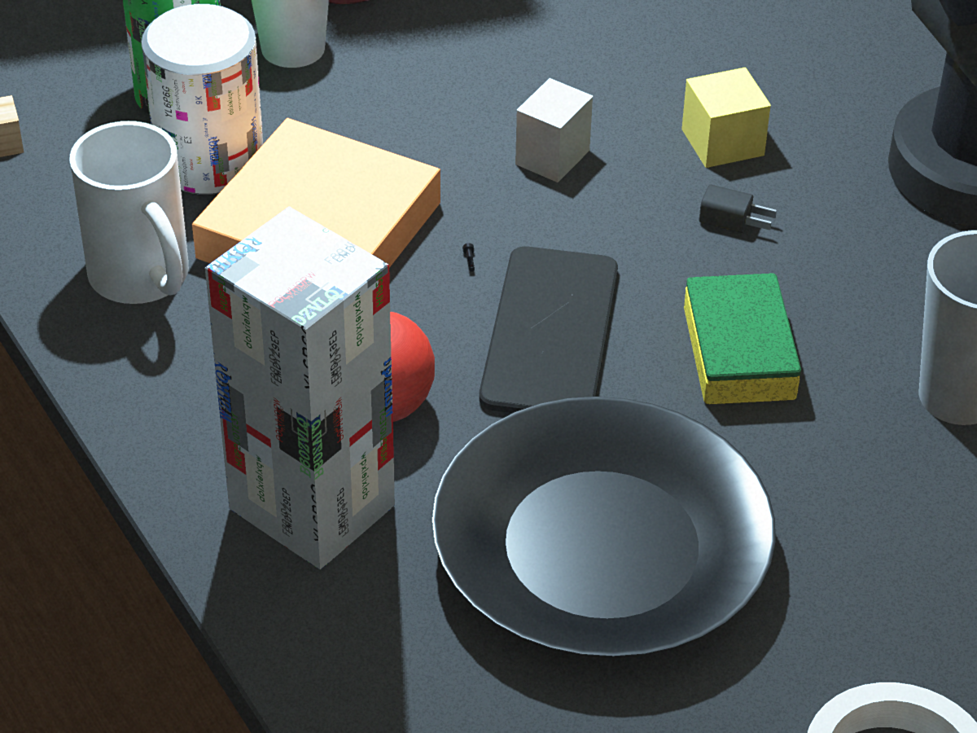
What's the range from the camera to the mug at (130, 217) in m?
around 1.41m

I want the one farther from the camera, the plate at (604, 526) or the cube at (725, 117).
the cube

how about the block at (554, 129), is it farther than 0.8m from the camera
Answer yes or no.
yes

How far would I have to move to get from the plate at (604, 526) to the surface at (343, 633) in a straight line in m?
around 0.17m

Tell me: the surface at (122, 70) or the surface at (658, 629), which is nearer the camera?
the surface at (658, 629)

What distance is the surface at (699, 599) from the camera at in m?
around 1.28m

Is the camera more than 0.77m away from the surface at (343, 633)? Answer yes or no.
yes

